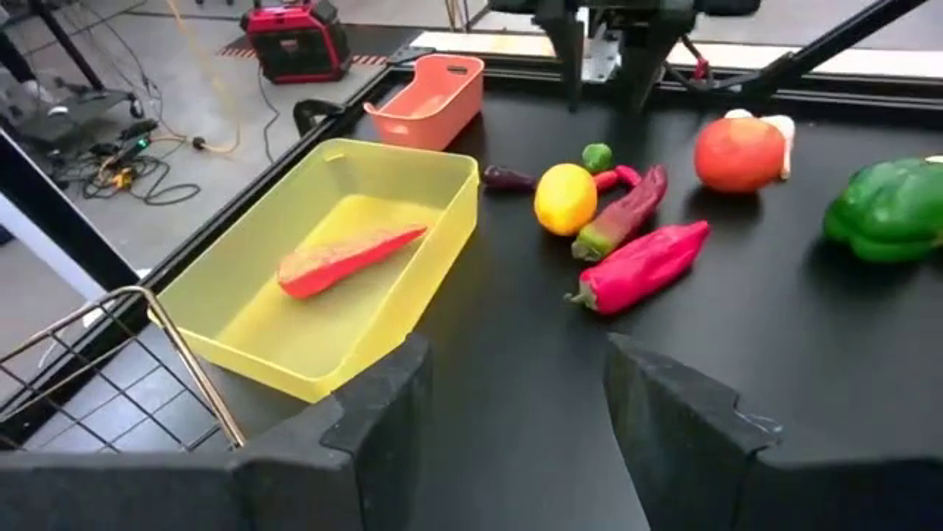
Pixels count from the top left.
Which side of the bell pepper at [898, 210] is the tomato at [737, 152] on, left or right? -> left
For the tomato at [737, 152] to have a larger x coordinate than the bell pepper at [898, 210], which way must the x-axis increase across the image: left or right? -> left
